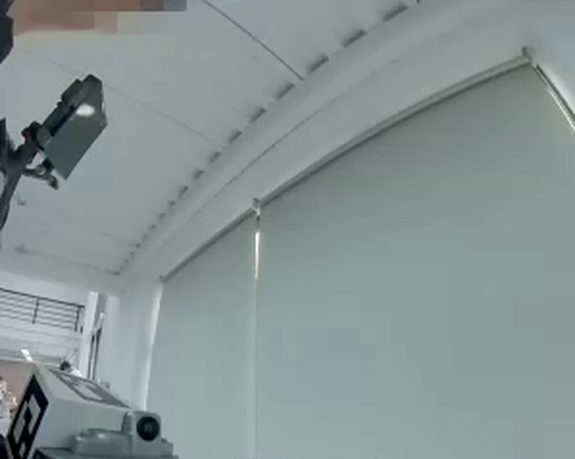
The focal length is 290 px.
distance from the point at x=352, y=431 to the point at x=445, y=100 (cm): 161
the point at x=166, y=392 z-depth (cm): 228
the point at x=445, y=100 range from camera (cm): 134
